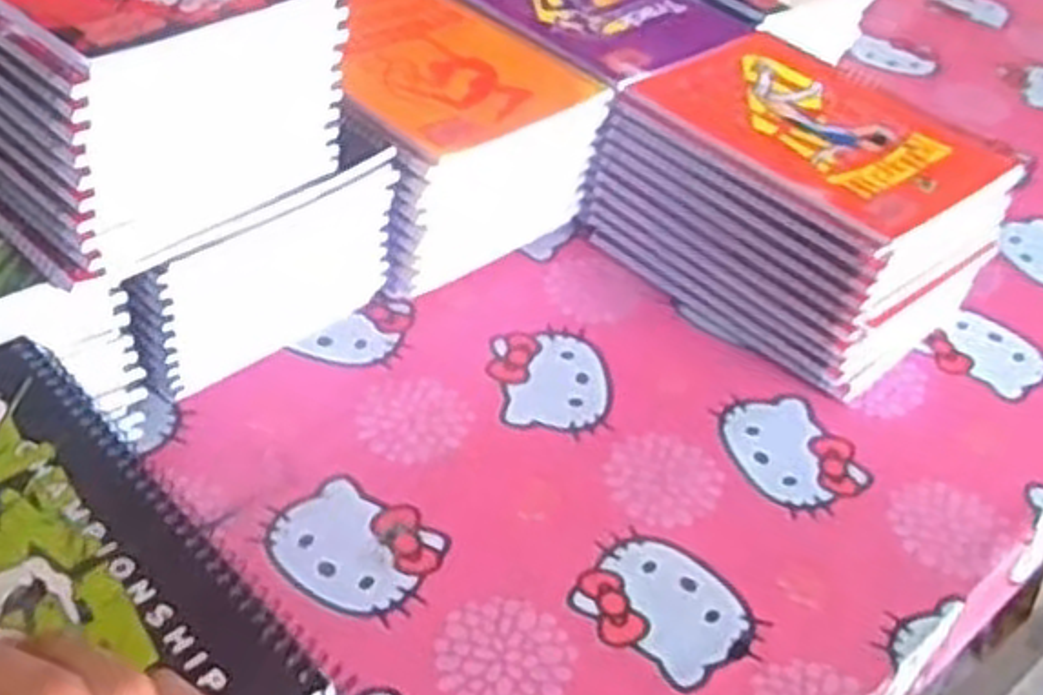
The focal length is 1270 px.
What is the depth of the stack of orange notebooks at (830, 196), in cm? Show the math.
Opposite edges: (609, 110), (968, 293)
Real size ~ 25.4 cm
Apparent size = sqrt((968 - 609)**2 + (293 - 110)**2) = 403 px
Depth = focal length * real size / apparent size = 1270 * 25.4 / 403 = 80.0 cm
